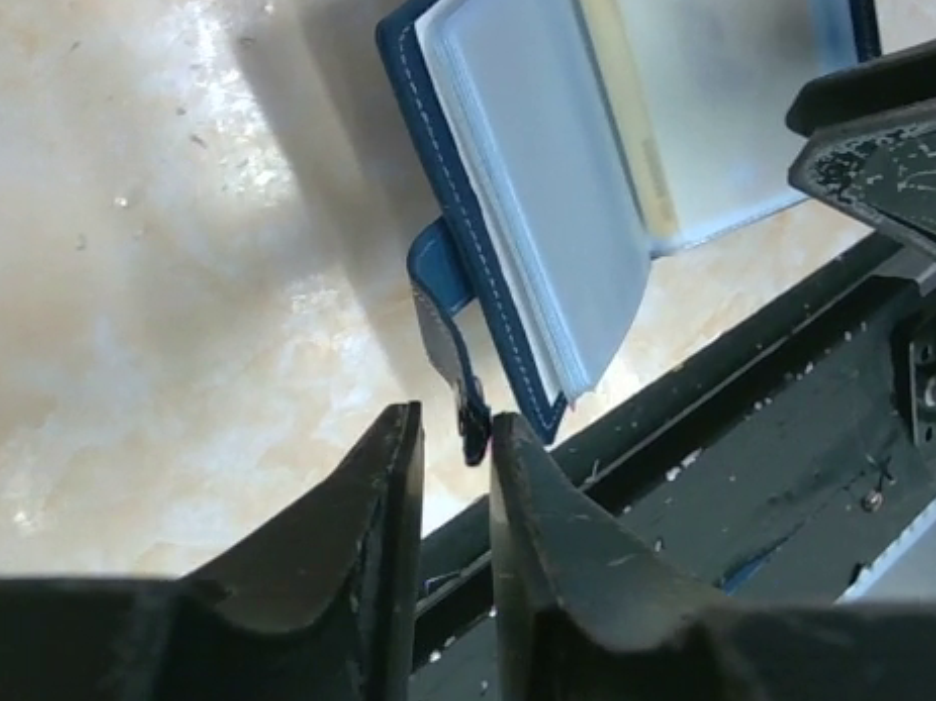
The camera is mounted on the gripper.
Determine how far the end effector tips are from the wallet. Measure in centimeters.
11.1
